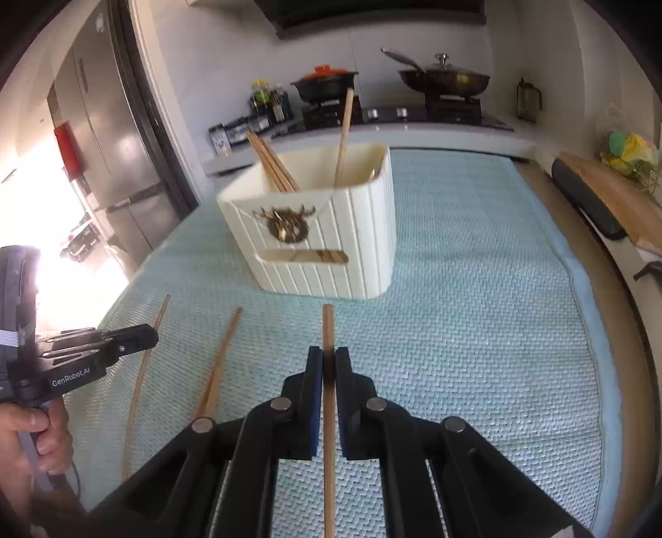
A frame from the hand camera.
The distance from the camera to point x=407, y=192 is 15.9 in.
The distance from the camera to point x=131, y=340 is 6.1 in.
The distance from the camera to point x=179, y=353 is 10.4 in.
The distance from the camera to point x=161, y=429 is 7.6 in.
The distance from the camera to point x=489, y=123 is 20.3 in.
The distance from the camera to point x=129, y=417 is 8.1 in.
